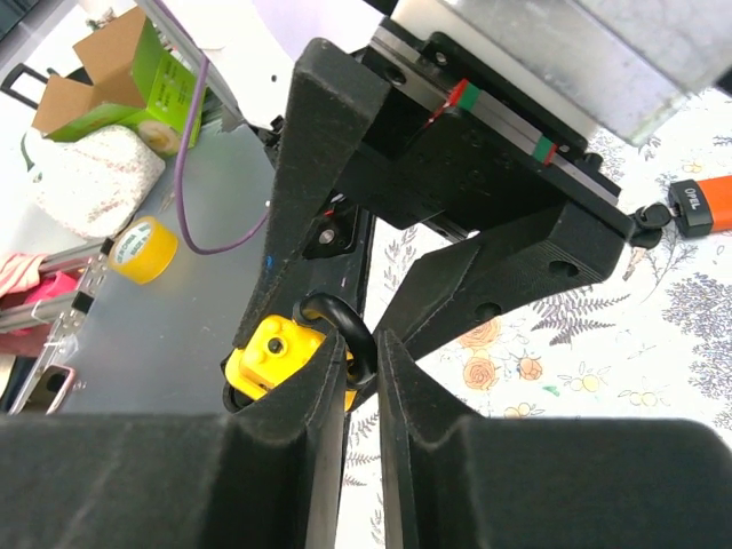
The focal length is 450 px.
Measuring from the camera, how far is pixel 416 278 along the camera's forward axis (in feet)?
0.597

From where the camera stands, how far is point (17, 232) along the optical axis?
107.2 cm

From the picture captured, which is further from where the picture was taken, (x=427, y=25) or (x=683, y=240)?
(x=683, y=240)

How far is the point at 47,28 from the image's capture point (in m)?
2.217

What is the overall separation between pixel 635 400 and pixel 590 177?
0.245 metres

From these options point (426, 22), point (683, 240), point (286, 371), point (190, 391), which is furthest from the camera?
point (190, 391)

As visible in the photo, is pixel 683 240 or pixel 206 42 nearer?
pixel 683 240

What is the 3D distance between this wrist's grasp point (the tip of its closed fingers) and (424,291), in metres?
0.032

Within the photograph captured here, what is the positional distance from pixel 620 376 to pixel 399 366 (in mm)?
275

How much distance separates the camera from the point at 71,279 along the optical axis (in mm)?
795

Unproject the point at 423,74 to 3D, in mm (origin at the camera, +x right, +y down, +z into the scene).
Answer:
(14, -51, 112)

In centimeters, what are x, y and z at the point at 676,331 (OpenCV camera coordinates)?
(21.9, 3.6, 31.4)

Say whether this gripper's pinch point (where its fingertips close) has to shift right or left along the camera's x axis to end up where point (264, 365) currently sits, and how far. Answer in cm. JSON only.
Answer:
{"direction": "left", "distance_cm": 3.5}

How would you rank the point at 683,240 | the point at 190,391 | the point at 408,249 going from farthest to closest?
1. the point at 190,391
2. the point at 408,249
3. the point at 683,240

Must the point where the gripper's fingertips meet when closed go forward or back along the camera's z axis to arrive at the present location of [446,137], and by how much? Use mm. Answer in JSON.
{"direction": "back", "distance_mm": 32}

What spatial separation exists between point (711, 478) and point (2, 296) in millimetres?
1064

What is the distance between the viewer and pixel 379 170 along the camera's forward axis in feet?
0.515

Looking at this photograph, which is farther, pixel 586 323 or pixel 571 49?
pixel 586 323

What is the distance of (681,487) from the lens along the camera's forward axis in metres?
0.031

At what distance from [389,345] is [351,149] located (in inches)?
2.06

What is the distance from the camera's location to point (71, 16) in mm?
2295

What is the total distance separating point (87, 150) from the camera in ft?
2.446

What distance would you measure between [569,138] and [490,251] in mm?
39

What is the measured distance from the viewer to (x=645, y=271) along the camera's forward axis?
345mm

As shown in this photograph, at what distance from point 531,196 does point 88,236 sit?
0.876 meters

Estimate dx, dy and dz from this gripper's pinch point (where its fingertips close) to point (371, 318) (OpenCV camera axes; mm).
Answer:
(6, 19, 294)

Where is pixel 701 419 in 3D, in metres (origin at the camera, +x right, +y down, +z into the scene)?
(0.213, 0.089, 0.282)
